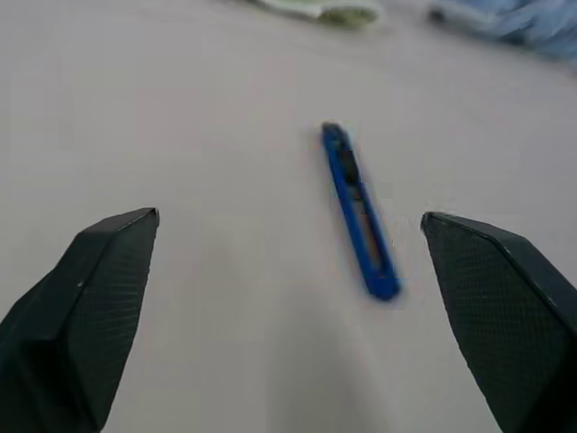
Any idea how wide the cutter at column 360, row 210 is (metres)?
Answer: 0.017 m
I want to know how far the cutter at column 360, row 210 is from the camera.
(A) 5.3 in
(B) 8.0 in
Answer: (B)
